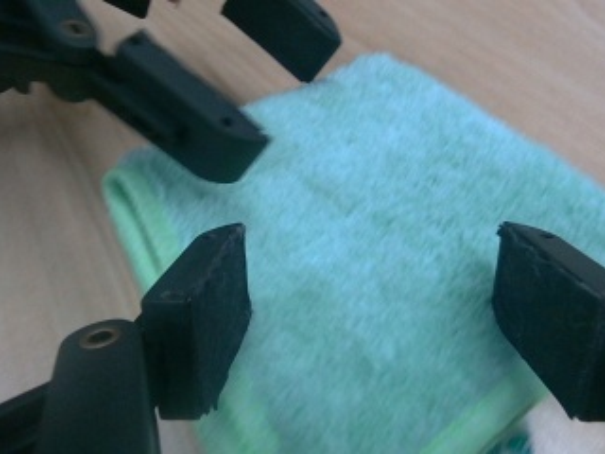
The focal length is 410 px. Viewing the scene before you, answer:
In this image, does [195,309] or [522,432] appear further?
[522,432]

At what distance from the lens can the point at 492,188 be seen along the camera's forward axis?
10.4 cm

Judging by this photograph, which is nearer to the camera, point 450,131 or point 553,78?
point 450,131

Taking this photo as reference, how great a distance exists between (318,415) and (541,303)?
4.7 centimetres

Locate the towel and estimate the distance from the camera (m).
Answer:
(409, 190), 0.108 m

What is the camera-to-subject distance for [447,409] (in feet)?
0.251

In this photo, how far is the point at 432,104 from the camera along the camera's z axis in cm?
12.6

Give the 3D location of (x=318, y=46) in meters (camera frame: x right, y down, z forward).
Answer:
(0.006, -0.062, 0.142)

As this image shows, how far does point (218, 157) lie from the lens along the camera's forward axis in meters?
0.105

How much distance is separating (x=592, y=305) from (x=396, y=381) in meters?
0.038

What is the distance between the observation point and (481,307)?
3.47 inches

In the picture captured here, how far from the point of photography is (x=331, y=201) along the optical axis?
110 millimetres

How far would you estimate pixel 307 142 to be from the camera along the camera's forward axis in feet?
0.408

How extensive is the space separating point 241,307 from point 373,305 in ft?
0.095

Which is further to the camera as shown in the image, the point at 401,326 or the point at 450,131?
the point at 450,131

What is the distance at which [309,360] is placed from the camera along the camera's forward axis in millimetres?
86

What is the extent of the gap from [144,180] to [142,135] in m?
0.021

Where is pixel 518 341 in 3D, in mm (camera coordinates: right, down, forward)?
(43, 23, 79)
